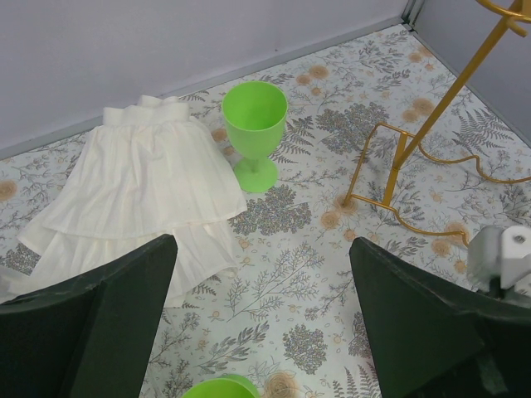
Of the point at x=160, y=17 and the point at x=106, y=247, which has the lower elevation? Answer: It's the point at x=106, y=247.
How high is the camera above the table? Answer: The camera is at 0.472 m.
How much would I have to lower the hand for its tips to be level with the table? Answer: The drop is 0.330 m.
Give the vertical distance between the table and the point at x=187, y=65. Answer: It's 0.035 m up.
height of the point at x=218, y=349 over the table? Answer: It's 0.000 m up.
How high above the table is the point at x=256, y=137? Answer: It's 0.152 m up.
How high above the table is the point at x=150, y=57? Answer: It's 0.077 m up.
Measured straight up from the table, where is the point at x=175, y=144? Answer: It's 0.059 m up.
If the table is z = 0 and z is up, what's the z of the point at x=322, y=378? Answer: It's 0.000 m up.
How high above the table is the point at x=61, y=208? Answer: Its height is 0.030 m.
